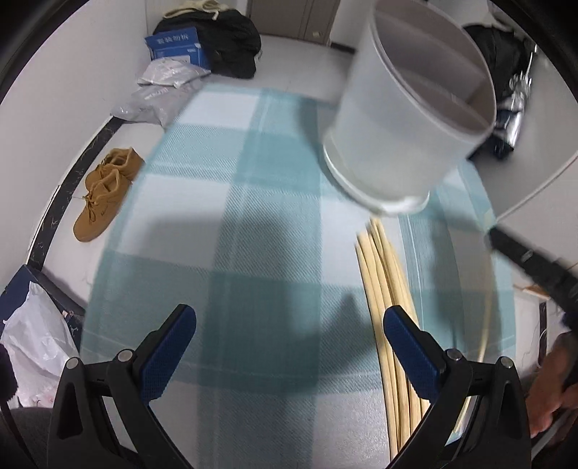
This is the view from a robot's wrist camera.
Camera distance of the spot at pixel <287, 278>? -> ~143 mm.
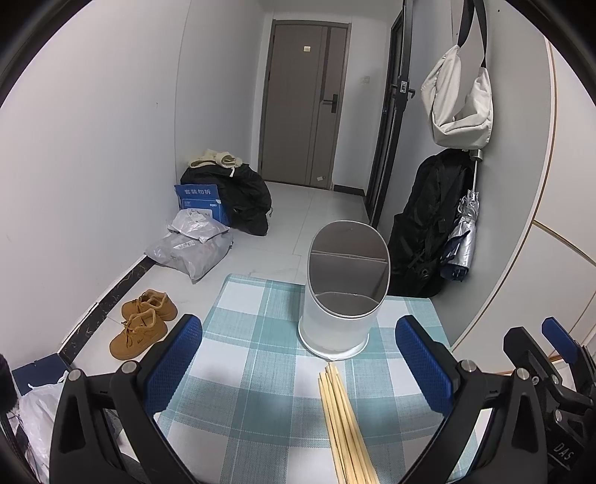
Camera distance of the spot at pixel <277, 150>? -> ~2405 mm.
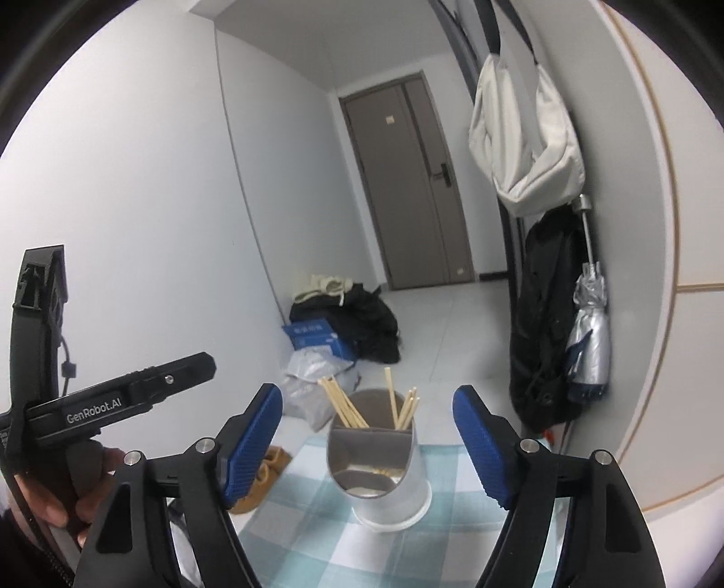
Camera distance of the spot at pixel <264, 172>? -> ~1384 mm.
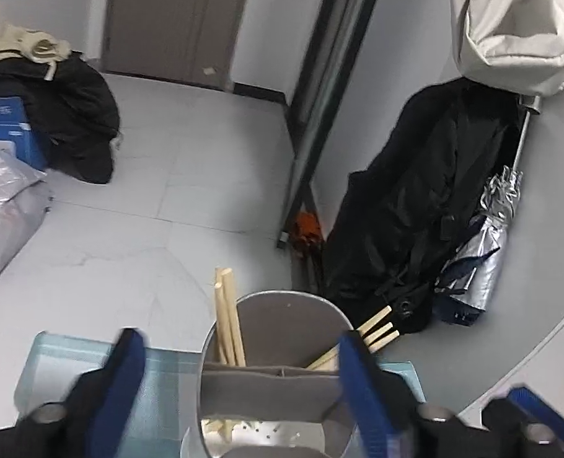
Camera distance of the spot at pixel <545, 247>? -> ~411 mm.
